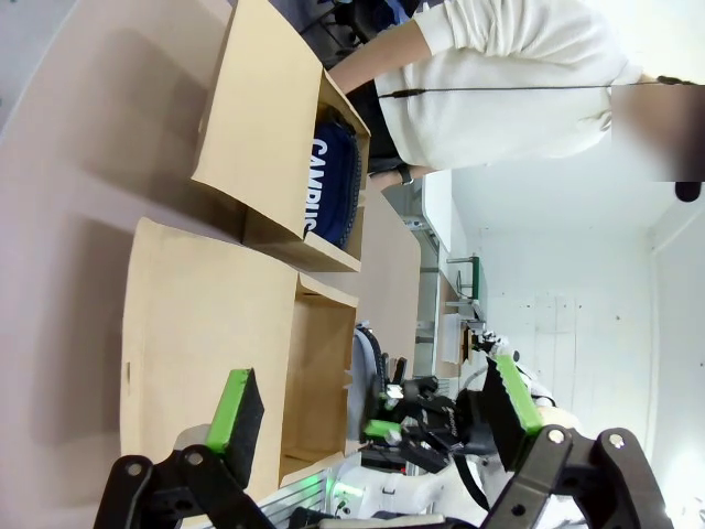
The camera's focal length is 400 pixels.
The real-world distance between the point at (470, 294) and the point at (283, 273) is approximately 2.14 meters.
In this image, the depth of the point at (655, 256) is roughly 2.84 meters.
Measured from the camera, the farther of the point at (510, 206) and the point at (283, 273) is the point at (510, 206).
